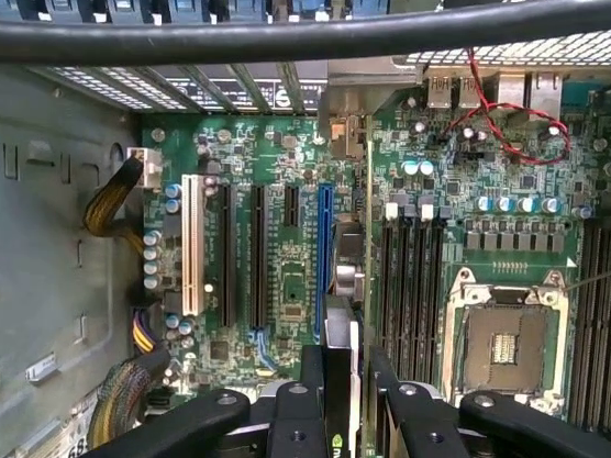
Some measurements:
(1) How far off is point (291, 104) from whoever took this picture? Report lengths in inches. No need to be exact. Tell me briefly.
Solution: The scene depth at point (291, 104) is 10 inches.
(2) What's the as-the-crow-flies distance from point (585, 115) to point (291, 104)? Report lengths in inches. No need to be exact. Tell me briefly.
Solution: From point (585, 115) to point (291, 104) it is 7 inches.
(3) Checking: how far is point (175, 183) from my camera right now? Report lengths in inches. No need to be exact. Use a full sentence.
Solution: In this image, the depth of point (175, 183) is roughly 11 inches.
